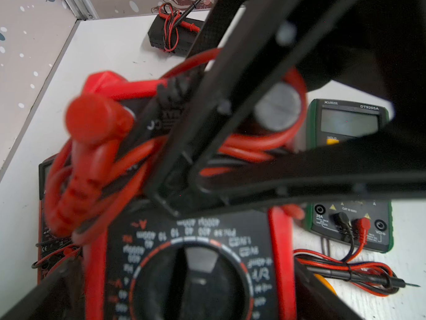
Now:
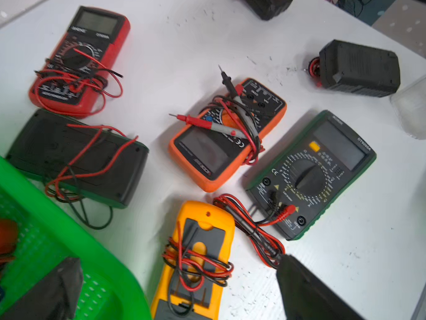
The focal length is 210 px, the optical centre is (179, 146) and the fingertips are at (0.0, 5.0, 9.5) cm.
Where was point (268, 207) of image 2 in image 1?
[342, 235]
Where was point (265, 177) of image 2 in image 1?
[315, 206]
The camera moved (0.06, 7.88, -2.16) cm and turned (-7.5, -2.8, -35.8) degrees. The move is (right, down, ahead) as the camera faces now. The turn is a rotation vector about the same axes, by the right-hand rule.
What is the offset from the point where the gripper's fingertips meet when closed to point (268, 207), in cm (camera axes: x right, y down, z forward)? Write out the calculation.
Match in image 1: (342, 235)
Lens distortion: small
Without the rotation = (342, 235) rotated by (7.5, 2.8, 35.8) degrees = (273, 284)
Parallax in y = 284 − 207 = 77 px
Pixels from centre = 284 − 146 = 138 px
Depth = (focal length × move down − pixels from centre × move ahead) / parallax = (210 × 7.88 − 138 × (-2.16)) / 77 = (1654.8 − (-298.08)) / 77 = 1952.88 / 77 = 25.4 cm
Right of the camera ≈ 10.8 cm
Down from the camera ≈ 7.0 cm
From the fingertips = (right, down, depth) − fingertips = (10.8, 7.0, 25.4) − (0.0, 5.0, 9.5) = (10.8, 2.0, 15.9) cm
If I closed now, would that point be between the fingertips? no
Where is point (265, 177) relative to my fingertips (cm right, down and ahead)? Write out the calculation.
Match in image 1: (315, 206)
Lens distortion: small
Without the rotation = (315, 206) rotated by (7.5, 2.8, 35.8) degrees = (270, 249)
Parallax in y = 249 − 177 = 72 px
Pixels from centre = 249 − 146 = 103 px
Depth = (focal length × move down − pixels from centre × move ahead) / parallax = (210 × 7.88 − 103 × (-2.16)) / 72 = (1654.8 − (-222.48)) / 72 = 1877.28 / 72 = 26.1 cm
Right of the camera = (x − centre x) × depth / focal length = (265 − 179) × 26.1 / 210 = 10.7 cm
Down from the camera = (y − centre y) × depth / focal length = (177 − 146) × 26.1 / 210 = 3.9 cm
From the fingertips = (right, down, depth) − fingertips = (10.7, 3.9, 26.1) − (0.0, 5.0, 9.5) = (10.7, -1.1, 16.6) cm
If I closed now, would that point be between the fingertips? no
